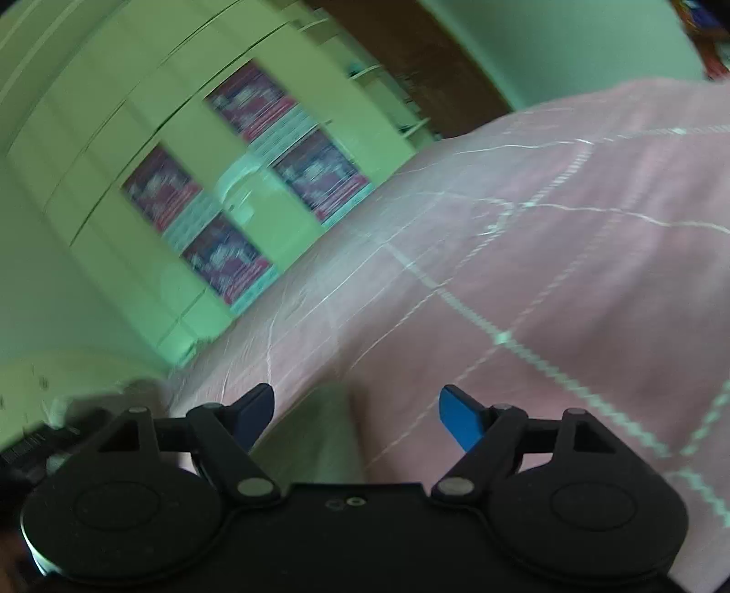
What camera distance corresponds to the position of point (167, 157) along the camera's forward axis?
167.5 cm

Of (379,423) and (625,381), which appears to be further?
(379,423)

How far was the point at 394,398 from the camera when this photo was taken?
0.293m

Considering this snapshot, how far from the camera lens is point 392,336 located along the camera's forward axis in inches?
15.32

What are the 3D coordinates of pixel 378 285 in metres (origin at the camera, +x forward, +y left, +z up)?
(0.549, -0.033, 0.043)

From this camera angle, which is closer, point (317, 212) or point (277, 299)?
point (277, 299)

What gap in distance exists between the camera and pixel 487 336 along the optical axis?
0.264 m

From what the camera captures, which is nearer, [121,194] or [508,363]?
[508,363]

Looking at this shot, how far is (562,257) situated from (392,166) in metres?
1.861

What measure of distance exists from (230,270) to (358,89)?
1.354 m

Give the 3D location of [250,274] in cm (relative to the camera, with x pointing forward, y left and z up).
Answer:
(199.5, 64.6, 22.9)

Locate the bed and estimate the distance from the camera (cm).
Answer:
(570, 274), 24.7 cm

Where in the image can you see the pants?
[315,438]

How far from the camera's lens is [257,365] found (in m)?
0.702

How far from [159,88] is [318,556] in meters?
2.372

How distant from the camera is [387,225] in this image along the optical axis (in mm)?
803

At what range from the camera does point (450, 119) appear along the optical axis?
7.400 feet

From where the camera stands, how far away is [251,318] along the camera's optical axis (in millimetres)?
1185

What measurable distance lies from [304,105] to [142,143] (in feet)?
3.367
